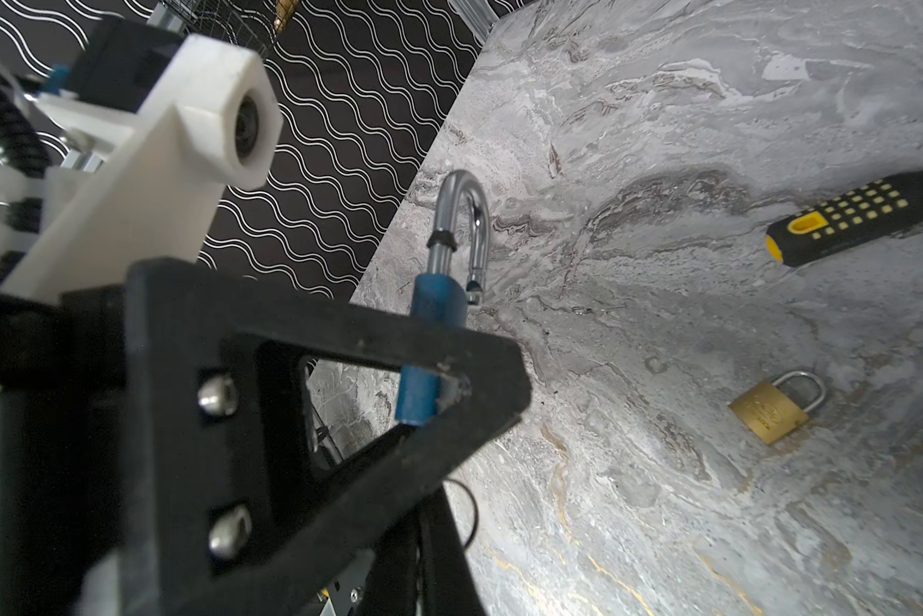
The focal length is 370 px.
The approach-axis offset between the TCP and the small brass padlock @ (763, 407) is nine centimetres.
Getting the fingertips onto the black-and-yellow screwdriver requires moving twenty-three centimetres to the right, two centimetres up and thirteen centimetres forward.
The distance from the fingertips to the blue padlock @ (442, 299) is five centimetres.
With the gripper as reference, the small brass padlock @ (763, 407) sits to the right.
